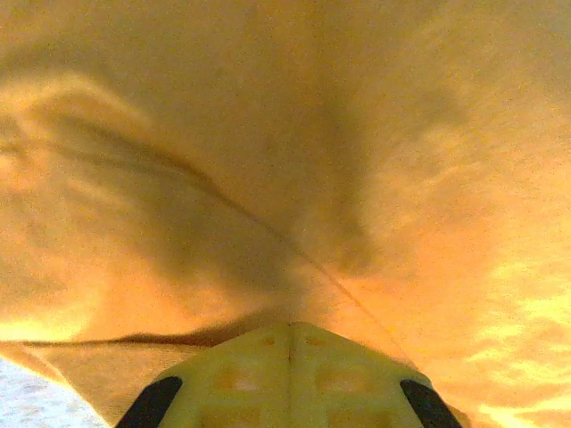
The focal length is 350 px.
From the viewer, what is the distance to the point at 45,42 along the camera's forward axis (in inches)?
3.46

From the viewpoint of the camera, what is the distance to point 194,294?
0.114 metres

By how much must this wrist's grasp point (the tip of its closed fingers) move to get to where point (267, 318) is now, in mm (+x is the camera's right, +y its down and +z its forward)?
(-7, 1, 23)

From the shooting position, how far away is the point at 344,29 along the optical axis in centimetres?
8.8

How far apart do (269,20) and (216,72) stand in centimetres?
1.9

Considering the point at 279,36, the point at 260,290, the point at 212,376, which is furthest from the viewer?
the point at 260,290

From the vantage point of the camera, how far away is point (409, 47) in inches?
3.55

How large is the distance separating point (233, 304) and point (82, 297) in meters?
0.050

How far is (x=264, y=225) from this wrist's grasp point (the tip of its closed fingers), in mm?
35

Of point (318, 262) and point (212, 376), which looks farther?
point (318, 262)

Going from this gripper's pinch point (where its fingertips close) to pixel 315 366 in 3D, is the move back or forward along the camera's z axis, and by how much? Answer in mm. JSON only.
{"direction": "back", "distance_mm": 24}

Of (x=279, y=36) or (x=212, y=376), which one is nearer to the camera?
(x=212, y=376)

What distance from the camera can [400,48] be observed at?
90mm

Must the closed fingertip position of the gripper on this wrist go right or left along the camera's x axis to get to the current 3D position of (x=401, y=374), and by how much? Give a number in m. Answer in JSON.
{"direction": "right", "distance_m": 0.020}

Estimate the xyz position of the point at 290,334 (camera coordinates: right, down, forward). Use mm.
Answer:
(1, 28, 80)

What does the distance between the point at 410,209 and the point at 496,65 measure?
0.146ft

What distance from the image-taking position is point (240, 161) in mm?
101

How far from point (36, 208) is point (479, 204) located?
0.136 metres

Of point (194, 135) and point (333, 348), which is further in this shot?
point (194, 135)

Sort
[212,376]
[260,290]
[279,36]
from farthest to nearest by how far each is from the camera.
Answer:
[260,290], [279,36], [212,376]

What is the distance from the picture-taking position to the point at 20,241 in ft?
0.351

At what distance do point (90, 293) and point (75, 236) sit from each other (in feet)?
0.066

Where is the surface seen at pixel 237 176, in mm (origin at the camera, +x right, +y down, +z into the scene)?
(-14, -11, 103)

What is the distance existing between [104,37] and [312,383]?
94 mm

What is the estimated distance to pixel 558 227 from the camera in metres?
0.109

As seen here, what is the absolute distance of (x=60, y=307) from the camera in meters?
0.114

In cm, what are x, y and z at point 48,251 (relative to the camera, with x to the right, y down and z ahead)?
(-7.5, 1.2, 10.8)
